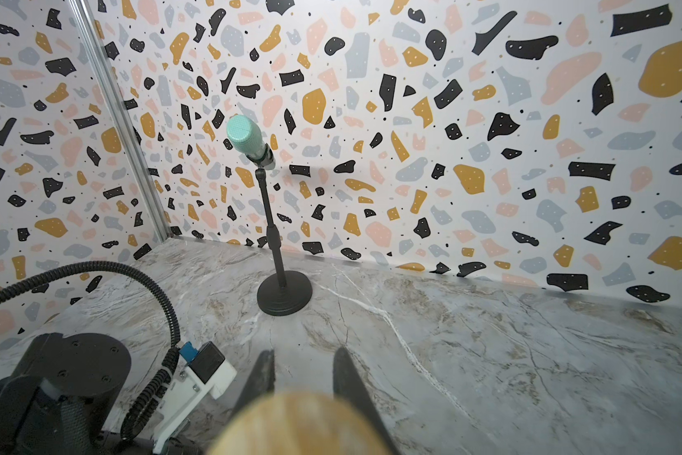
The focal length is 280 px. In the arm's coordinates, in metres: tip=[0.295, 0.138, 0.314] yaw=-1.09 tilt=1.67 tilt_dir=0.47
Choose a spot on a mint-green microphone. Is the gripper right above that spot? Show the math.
Mint-green microphone: at (245, 138)
Spot straight below the gripper: below the image
Offset right in the image ~ -0.077 m
Offset up in the image ~ 0.308 m
Image right, in the arm's axes = (cos(yaw), sin(yaw)) = (cos(-1.09), sin(-1.09)) = (0.462, -0.887)
Image up, in the arm's axes = (-sin(yaw), cos(yaw)) = (0.887, 0.462)
Move = offset right * image right + offset up * image up = -0.077 * (0.462, -0.887) + 0.308 * (0.887, 0.462) = (0.238, 0.211) m
Target = tip + move = (0.295, 0.138) + (0.238, 0.211) = (0.533, 0.349) m
Length of the move = sqrt(0.238**2 + 0.211**2) = 0.318 m
Lined up (within 0.02 m)? 0.318 >= 0.02, so no
